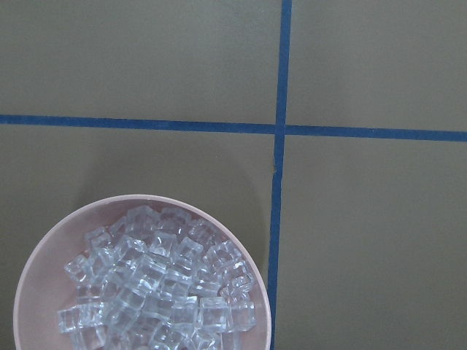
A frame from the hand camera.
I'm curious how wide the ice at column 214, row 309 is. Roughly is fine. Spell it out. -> One inch
